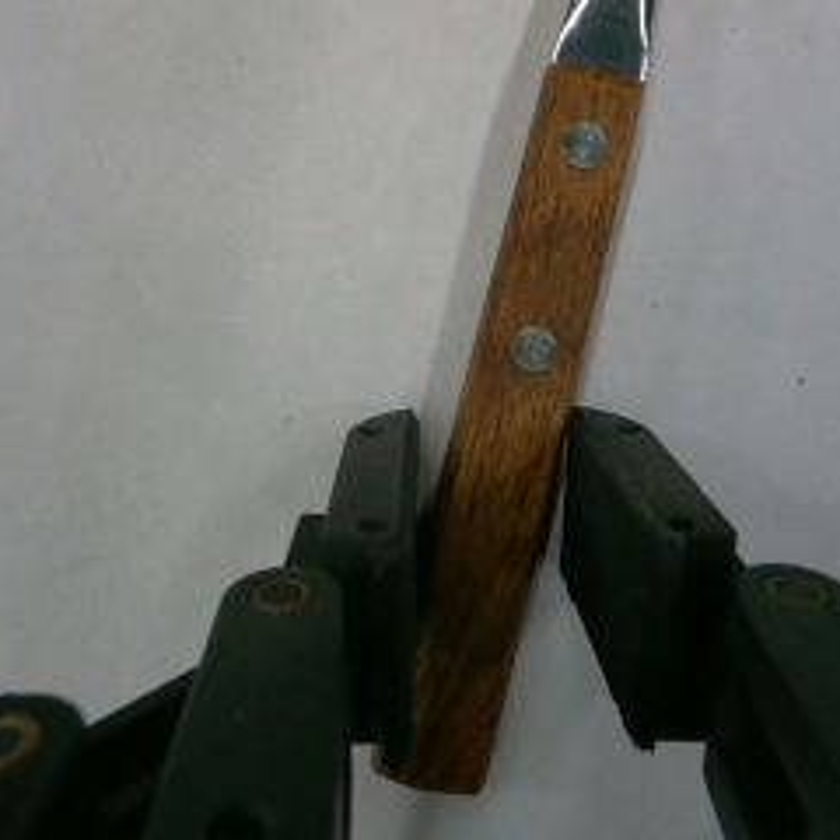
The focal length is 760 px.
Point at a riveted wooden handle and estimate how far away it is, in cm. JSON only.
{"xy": [498, 474], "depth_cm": 9.2}
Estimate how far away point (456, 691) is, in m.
0.094
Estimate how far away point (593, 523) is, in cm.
8.5
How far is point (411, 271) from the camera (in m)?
0.111
